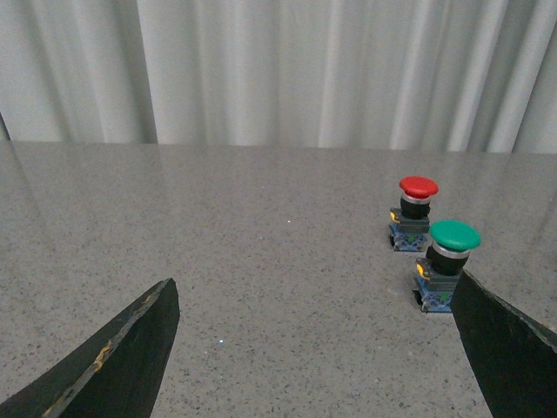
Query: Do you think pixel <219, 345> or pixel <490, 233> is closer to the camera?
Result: Pixel <219, 345>.
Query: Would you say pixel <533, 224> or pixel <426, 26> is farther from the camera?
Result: Pixel <426, 26>.
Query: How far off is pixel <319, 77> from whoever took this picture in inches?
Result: 24.5 inches.
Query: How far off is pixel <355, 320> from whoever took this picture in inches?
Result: 11.5 inches.
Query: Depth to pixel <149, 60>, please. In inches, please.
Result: 23.5 inches.
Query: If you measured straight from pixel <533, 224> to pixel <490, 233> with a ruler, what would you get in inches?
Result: 2.8 inches.
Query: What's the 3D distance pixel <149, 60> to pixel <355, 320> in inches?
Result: 21.7 inches.
